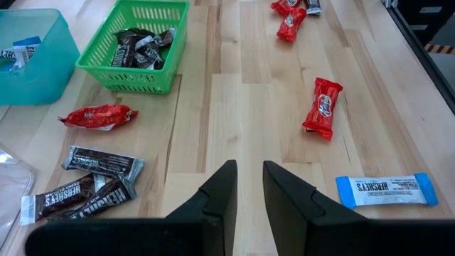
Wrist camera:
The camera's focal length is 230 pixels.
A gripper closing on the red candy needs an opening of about 3 centimeters.
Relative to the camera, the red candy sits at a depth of 28 centimeters.
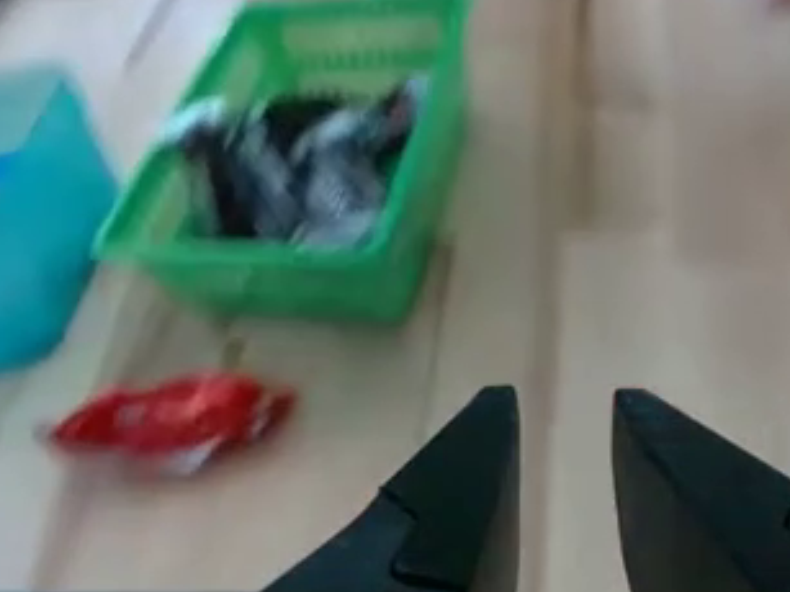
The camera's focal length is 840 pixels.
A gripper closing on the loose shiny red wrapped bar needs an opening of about 3 centimeters.
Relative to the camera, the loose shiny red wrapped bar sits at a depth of 29 centimeters.
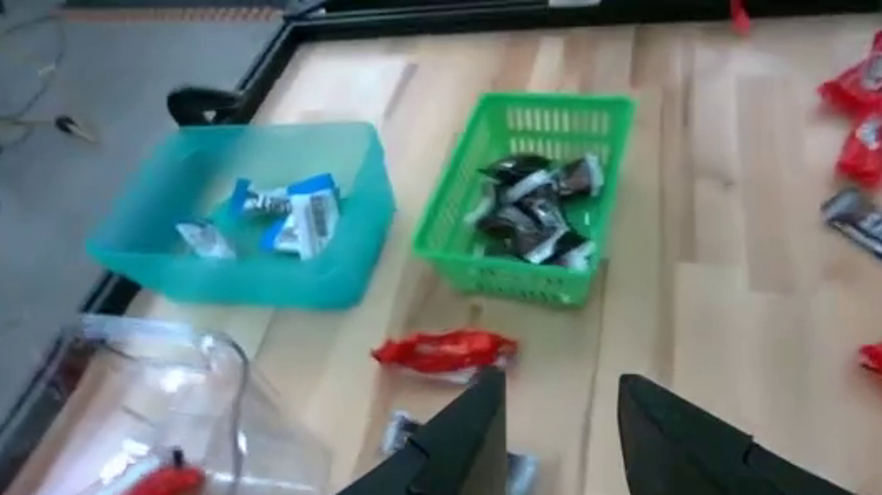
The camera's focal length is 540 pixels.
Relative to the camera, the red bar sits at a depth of 32 centimeters.
